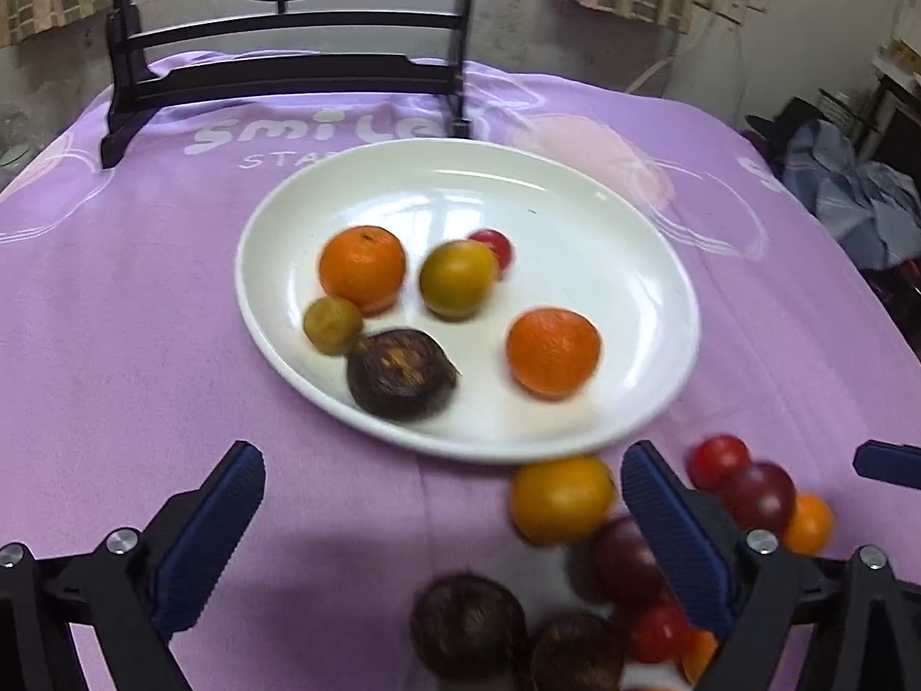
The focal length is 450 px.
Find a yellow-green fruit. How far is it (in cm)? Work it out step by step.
Position in the image: (331, 324)
Opposite edges: (314, 347), (347, 300)
Span in pixels = sqrt((347 - 314)^2 + (347 - 300)^2) = 57 px
Physical span ≈ 2.6 cm
Distance from the camera = focal length * physical span / span in pixels = 450 * 2.6 / 57 = 20.5 cm
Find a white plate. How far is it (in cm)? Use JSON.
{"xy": [589, 254], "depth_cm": 29.5}
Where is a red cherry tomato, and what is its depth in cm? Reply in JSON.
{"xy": [716, 457], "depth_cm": 18.3}
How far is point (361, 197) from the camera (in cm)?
29.8
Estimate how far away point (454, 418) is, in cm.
19.7
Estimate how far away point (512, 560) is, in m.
0.164
